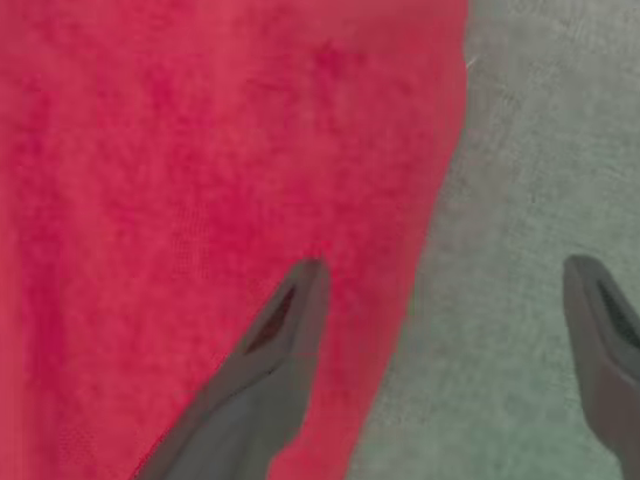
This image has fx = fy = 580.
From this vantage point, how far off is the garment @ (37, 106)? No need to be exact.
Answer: 0.18m
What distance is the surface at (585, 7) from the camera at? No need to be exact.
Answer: 0.17m
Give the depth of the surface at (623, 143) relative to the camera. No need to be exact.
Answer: 0.16m
